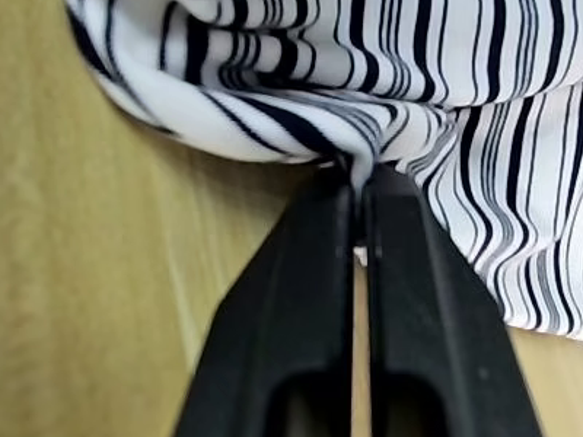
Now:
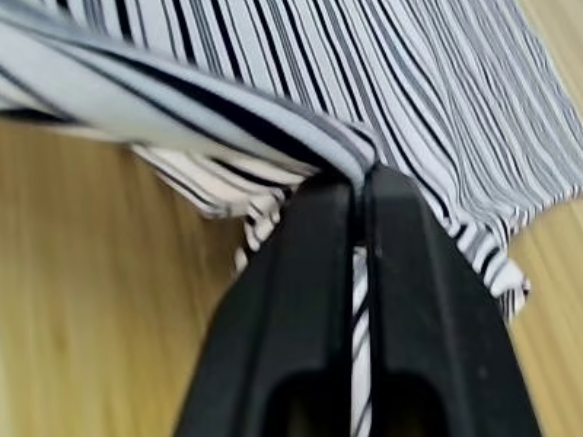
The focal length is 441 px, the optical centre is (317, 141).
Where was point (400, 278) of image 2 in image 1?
on the gripper
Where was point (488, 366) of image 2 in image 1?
on the gripper
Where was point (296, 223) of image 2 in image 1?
on the gripper
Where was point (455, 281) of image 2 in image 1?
on the gripper
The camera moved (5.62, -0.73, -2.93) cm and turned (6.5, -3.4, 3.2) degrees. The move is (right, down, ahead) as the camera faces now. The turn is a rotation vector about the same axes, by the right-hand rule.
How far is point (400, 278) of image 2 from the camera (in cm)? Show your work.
Match in image 1: it moves with the camera, so can't triangulate
Depth: about 6.2 cm
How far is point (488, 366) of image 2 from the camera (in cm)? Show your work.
Match in image 1: it moves with the camera, so can't triangulate
Depth: about 5.4 cm
